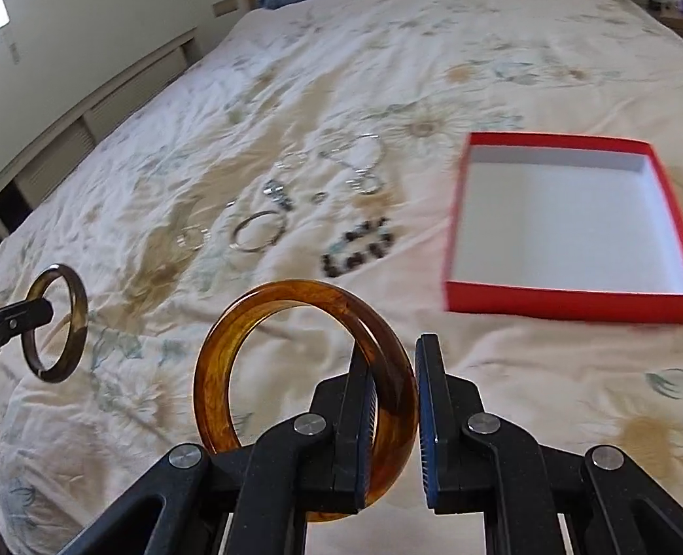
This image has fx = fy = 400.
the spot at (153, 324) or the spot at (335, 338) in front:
The spot at (335, 338).
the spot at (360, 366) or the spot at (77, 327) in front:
The spot at (360, 366).
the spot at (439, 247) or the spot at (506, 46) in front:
The spot at (439, 247).
